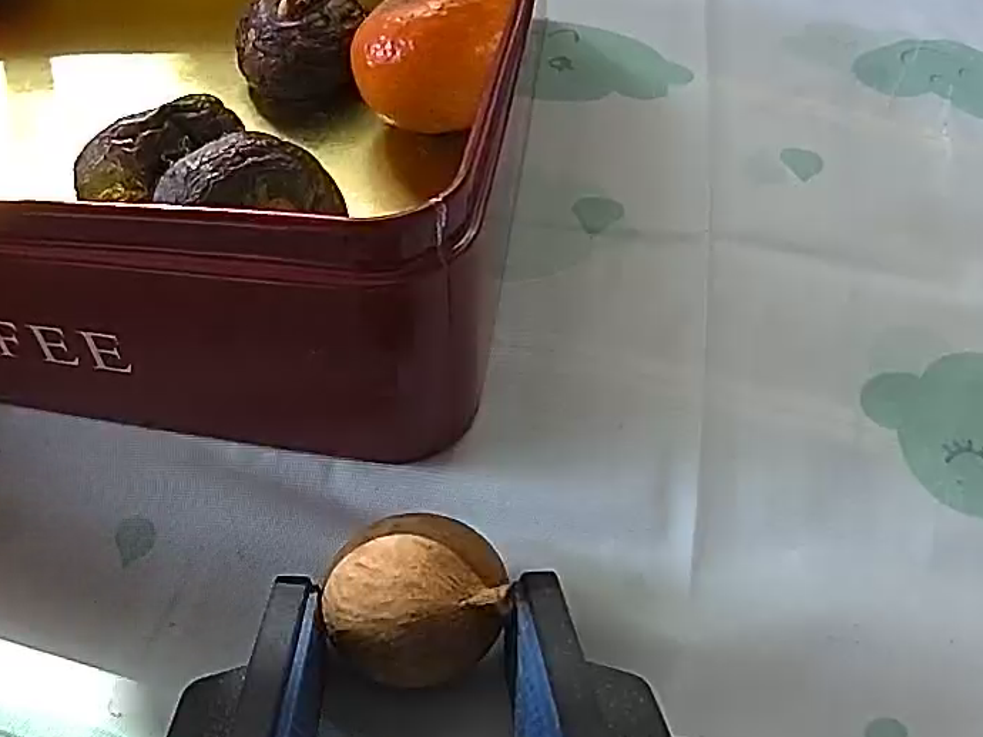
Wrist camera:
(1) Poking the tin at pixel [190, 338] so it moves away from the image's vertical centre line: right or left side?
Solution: right
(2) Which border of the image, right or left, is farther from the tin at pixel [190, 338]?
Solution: right
